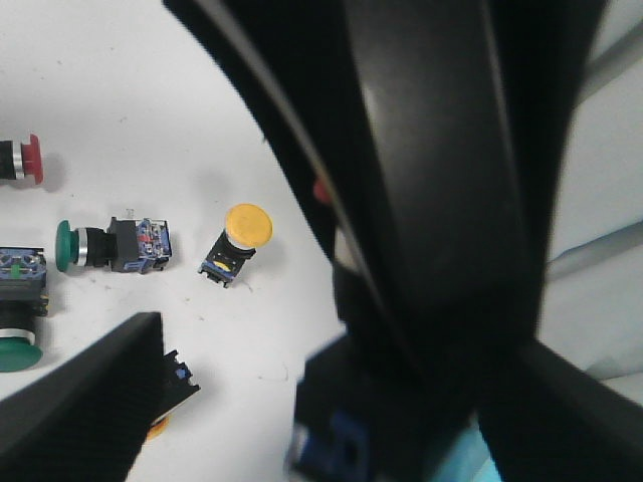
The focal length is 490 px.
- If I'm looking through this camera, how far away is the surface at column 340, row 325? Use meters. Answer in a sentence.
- In this image, the depth of the surface at column 340, row 325 is roughly 0.457 m.
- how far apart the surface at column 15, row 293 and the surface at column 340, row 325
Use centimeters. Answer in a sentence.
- The distance from the surface at column 15, row 293 to the surface at column 340, row 325 is 25.9 cm.
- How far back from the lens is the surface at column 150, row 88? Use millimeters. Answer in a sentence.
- In this image, the depth of the surface at column 150, row 88 is roughly 493 mm.
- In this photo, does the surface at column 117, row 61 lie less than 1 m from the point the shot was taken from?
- yes
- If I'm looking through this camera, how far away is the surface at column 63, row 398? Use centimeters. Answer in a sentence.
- The z-distance from the camera to the surface at column 63, row 398 is 7.6 cm.
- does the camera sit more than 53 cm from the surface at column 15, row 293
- no
